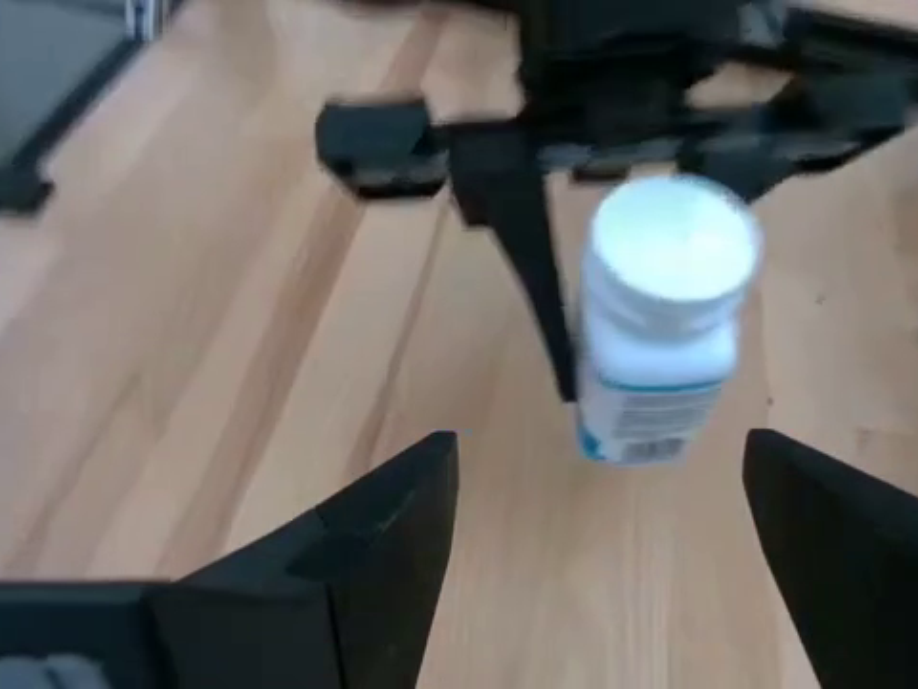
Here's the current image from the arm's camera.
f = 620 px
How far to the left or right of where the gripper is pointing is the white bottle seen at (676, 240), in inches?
0.8 in to the right

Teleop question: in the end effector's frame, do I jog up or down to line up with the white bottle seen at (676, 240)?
up

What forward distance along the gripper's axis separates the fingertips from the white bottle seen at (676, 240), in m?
0.042 m

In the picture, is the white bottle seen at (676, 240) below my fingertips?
no

